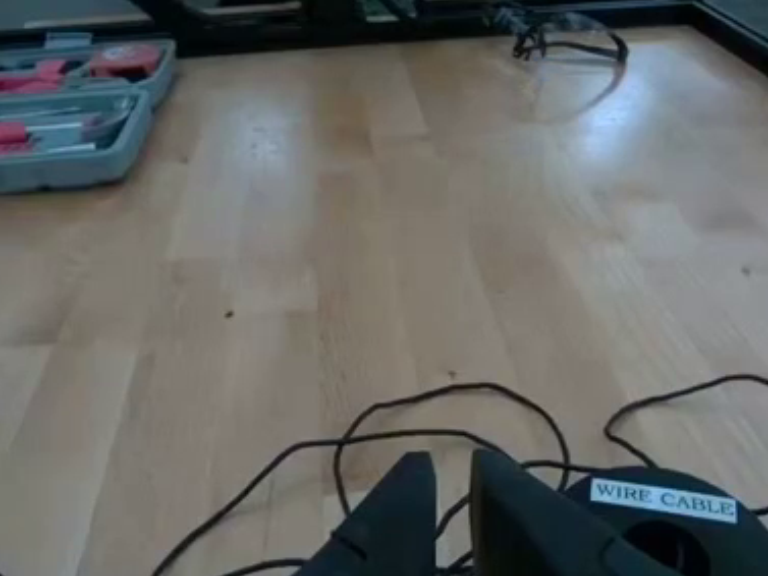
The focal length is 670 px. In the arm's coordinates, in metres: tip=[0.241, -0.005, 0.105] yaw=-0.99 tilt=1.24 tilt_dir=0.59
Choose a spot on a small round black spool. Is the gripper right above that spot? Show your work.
Small round black spool: pixel (724, 554)
Where the gripper would land: below the picture
Error right in the picture ≈ 0.075 m
Error up in the picture ≈ 0.029 m
Picture right, in the arm's axes = (cos(yaw), sin(yaw)) = (cos(-0.99), sin(-0.99)) = (0.549, -0.836)
Picture up, in the arm's axes = (-sin(yaw), cos(yaw)) = (0.836, 0.549)
Move = error right · picture right + error up · picture up = 0.075 · (0.549, -0.836) + 0.029 · (0.836, 0.549) = (0.065, -0.047) m
Goal = tip + move = (0.241, -0.005) + (0.065, -0.047) = (0.306, -0.052) m
Length of the move = √(0.065² + (-0.047)²) = 0.080 m
Lined up (within 0.02 m)? 0.080 ≥ 0.02, so no
